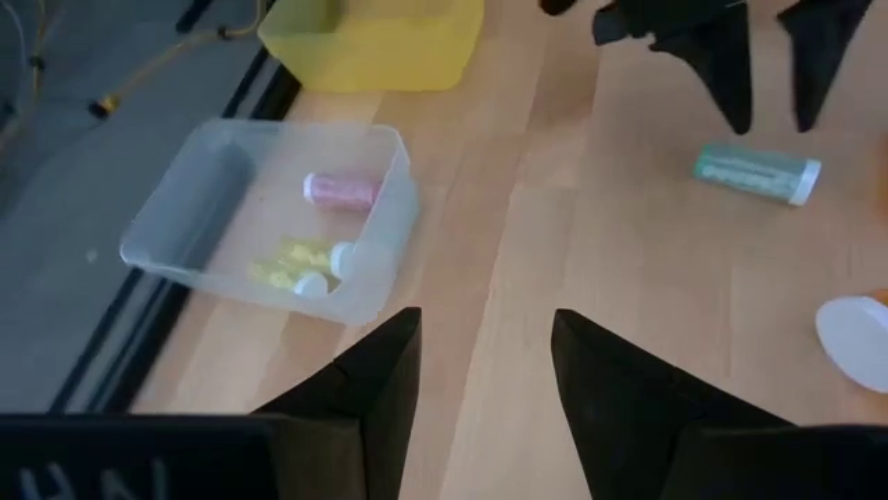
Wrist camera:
(1) Which of the white cap at (852, 317) or the pink vial leaves more empty space between itself and the top of the image?
Solution: the white cap
(2) Which side of the frame, right or left, would you cut away to lose the white cap at (852, 317) while keeping the pink vial?
Solution: right
(3) A sideways reach starts at the white cap at (852, 317) and ends at the pink vial. Which image direction is that, right or left?
Solution: left
